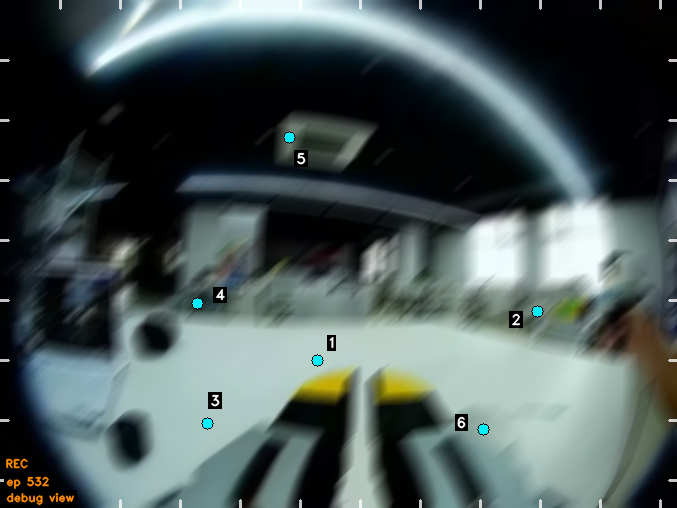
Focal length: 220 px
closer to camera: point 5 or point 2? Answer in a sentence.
Point 2 is in front.
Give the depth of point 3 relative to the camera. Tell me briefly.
Roughly 23.4 cm.
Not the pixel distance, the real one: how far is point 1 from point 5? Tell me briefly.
About 235.4 cm, straight-line.
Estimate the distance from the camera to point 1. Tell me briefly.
About 59.4 cm.
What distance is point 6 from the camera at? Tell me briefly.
Depth: 21.0 cm.
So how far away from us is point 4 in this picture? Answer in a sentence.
Point 4 sits about 317.2 cm away.
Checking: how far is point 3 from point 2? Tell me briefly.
approx 246.9 cm
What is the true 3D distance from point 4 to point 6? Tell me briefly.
Roughly 420.1 cm.
